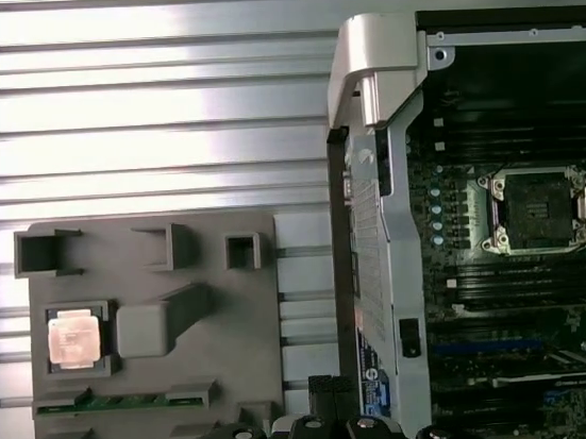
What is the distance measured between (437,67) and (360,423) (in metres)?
0.181

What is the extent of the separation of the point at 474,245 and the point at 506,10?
0.200m

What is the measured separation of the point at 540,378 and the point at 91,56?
0.456 m

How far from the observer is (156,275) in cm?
37.5

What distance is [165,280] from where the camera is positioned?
375 millimetres

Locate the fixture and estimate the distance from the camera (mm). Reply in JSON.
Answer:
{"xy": [211, 320], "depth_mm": 373}

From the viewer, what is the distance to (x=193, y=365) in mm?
371

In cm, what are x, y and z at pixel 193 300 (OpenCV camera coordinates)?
(-7.9, 6.4, 33.5)

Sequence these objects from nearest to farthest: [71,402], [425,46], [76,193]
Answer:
[425,46] < [71,402] < [76,193]

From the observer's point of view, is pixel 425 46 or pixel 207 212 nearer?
pixel 425 46

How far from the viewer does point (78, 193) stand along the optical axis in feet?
1.272

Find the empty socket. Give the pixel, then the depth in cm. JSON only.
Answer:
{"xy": [537, 210], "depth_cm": 35.9}

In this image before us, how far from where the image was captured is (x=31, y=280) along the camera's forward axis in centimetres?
37.6

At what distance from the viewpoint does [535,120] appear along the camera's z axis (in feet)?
1.187

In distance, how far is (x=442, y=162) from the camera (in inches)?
14.27

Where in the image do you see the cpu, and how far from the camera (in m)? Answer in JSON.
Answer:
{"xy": [74, 341], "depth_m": 0.358}

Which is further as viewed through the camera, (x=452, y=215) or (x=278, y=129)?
(x=278, y=129)

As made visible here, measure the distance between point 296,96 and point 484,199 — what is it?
191 millimetres

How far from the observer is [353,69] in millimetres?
220

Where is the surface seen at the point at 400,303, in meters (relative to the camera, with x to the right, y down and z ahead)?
(0.054, 0.042, 0.210)
